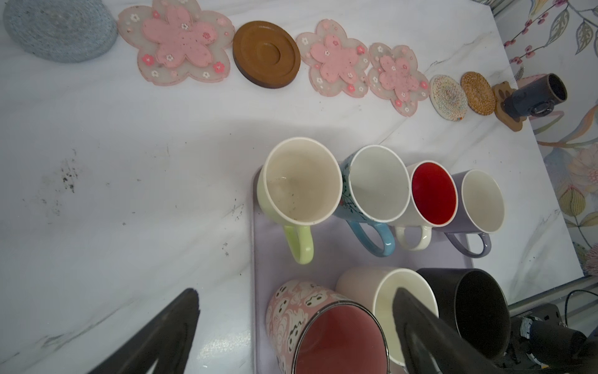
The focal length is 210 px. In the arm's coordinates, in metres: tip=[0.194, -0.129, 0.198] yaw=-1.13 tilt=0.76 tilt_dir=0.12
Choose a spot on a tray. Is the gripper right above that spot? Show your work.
Tray: pixel (339, 252)
Spot straight below the gripper: (250, 261)
Error right in the image: about 0.129 m
Error up in the image: about 0.008 m
Image right, in the arm's axes = (cos(yaw), sin(yaw)) = (cos(-1.13), sin(-1.13)) = (0.427, -0.904)
Image up, in the arm's axes = (-sin(yaw), cos(yaw)) = (0.904, 0.427)
Move = error right * image right + error up * image up = 0.129 * (0.427, -0.904) + 0.008 * (0.904, 0.427) = (0.062, -0.113) m
Target = tip + move = (0.194, -0.129) + (0.062, -0.113) = (0.256, -0.242) m
Distance to move = sqrt(0.062^2 + (-0.113)^2) = 0.129 m
Lined up (within 0.02 m)? 0.129 >= 0.02, so no
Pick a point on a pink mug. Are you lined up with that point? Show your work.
Pink mug: pixel (325, 333)
Spot straight below the gripper: (250, 261)
Error right in the image: about 0.090 m
Error up in the image: about -0.078 m
Image right, in the arm's axes = (cos(yaw), sin(yaw)) = (cos(-1.13), sin(-1.13)) = (0.427, -0.904)
Image up, in the arm's axes = (-sin(yaw), cos(yaw)) = (0.904, 0.427)
Move = error right * image right + error up * image up = 0.090 * (0.427, -0.904) + (-0.078) * (0.904, 0.427) = (-0.032, -0.115) m
Target = tip + move = (0.194, -0.129) + (-0.032, -0.115) = (0.162, -0.244) m
Distance to move = sqrt((-0.032)^2 + (-0.115)^2) = 0.119 m
Lined up (within 0.02 m)? 0.119 >= 0.02, so no
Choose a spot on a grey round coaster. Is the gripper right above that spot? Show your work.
Grey round coaster: pixel (63, 30)
Spot straight below the gripper: (250, 261)
Error right in the image: about -0.245 m
Error up in the image: about 0.267 m
Image right, in the arm's axes = (cos(yaw), sin(yaw)) = (cos(-1.13), sin(-1.13)) = (0.427, -0.904)
Image up, in the arm's axes = (-sin(yaw), cos(yaw)) = (0.904, 0.427)
Move = error right * image right + error up * image up = -0.245 * (0.427, -0.904) + 0.267 * (0.904, 0.427) = (0.137, 0.335) m
Target = tip + move = (0.194, -0.129) + (0.137, 0.335) = (0.331, 0.206) m
Distance to move = sqrt(0.137^2 + 0.335^2) = 0.362 m
Lined up (within 0.02 m)? 0.362 >= 0.02, so no
